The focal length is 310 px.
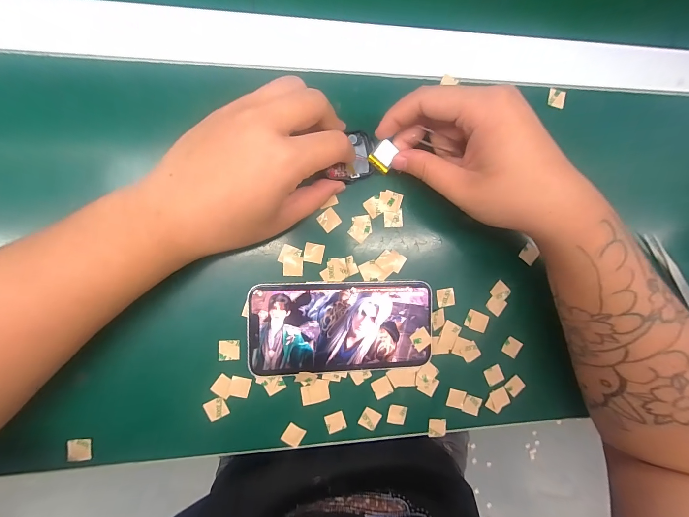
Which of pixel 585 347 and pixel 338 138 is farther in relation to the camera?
pixel 585 347

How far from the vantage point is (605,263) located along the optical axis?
0.195 metres

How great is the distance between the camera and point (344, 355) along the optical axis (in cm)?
24.6

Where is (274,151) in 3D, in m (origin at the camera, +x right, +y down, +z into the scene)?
(-0.038, -0.057, 0.168)

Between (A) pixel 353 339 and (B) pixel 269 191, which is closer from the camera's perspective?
(B) pixel 269 191

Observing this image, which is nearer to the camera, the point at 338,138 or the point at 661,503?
the point at 338,138

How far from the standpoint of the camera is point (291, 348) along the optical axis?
0.239m

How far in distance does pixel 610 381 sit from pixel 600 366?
0.038 ft

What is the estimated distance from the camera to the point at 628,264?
0.195m

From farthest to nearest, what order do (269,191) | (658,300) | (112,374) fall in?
(112,374)
(658,300)
(269,191)

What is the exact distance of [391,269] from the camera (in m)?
0.257

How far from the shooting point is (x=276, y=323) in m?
0.237

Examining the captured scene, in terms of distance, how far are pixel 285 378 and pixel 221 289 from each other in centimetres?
8.6

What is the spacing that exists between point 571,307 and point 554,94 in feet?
0.621

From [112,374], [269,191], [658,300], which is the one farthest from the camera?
[112,374]

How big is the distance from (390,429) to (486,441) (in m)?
1.103

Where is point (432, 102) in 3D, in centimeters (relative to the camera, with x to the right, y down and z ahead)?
(5.4, -9.7, 19.4)

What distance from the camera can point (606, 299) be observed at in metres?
0.205

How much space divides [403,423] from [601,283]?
0.179 meters

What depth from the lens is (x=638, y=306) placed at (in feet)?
0.661

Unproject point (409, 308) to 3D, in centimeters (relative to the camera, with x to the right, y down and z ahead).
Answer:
(5.3, 4.1, 25.4)

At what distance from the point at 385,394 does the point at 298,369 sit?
77 mm

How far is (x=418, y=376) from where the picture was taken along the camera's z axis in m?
0.263
